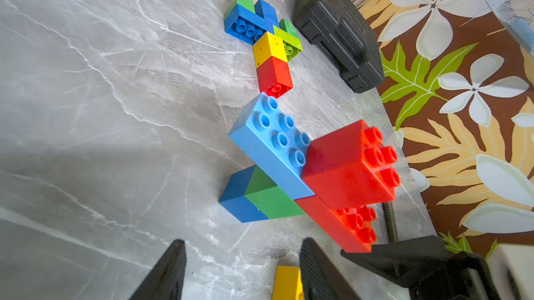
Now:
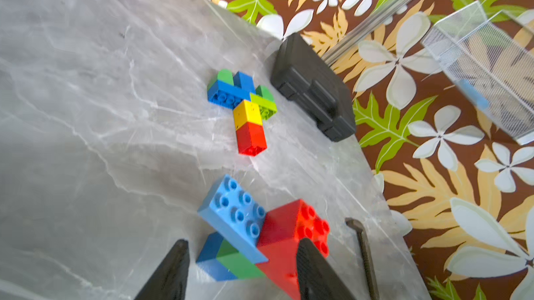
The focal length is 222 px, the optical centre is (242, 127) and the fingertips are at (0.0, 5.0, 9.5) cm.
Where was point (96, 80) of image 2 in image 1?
out of view
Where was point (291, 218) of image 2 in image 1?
[350, 142]
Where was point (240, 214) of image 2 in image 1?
[283, 138]
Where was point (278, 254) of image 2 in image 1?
[325, 187]
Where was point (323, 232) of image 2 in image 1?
[391, 160]
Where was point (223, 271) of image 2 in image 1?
[251, 210]
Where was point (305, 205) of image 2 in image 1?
[369, 127]
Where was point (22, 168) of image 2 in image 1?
[8, 79]
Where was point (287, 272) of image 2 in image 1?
[335, 208]
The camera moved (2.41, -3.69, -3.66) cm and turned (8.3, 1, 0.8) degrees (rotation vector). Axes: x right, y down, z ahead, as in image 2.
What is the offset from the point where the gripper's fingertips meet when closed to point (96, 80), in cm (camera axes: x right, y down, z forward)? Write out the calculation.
Match in image 1: out of view, so can't triangulate
Depth by eye ≈ 25.1 cm
Right of the camera ≈ -16.6 cm
Down from the camera ≈ -4.9 cm
Offset = (right, down, depth) − fingertips = (-16.6, -4.9, 25.1) − (0.0, 5.0, 9.5) = (-16.6, -9.9, 15.6) cm
Between the fingers? no
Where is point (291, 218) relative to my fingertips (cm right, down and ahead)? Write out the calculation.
Match in image 1: (350, 142)
Lens distortion: small
Without the rotation = (350, 142) rotated by (-8.3, -1, -0.8) degrees = (348, 173)
Shift in x = 348 − 291 = 57 px
Pixels from centre = 348 − 242 = 106 px
Depth = (focal length × move right − pixels from centre × move ahead) / shift = (222 × 2.41 − 106 × (-3.66)) / 57 = (535.02 − (-387.96)) / 57 = 922.98 / 57 = 16.2 cm
Right of the camera ≈ 3.6 cm
Down from the camera ≈ 6.3 cm
Offset = (right, down, depth) − fingertips = (3.6, 6.3, 16.2) − (0.0, 5.0, 9.5) = (3.6, 1.3, 6.7) cm
Between the fingers? no
